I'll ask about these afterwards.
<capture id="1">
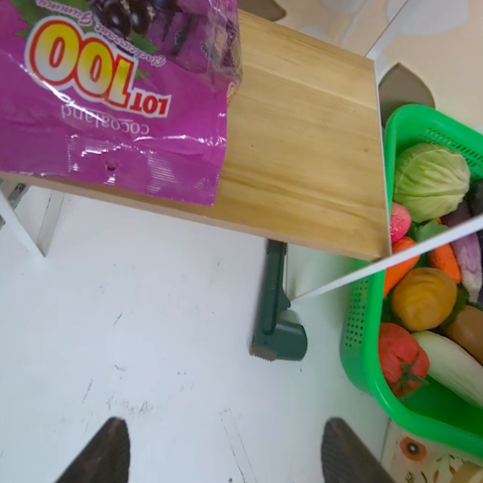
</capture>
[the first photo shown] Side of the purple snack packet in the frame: left.
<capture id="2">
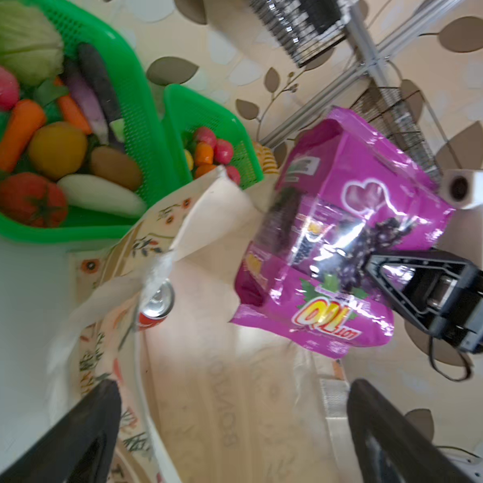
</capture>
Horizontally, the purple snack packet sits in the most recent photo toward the right.
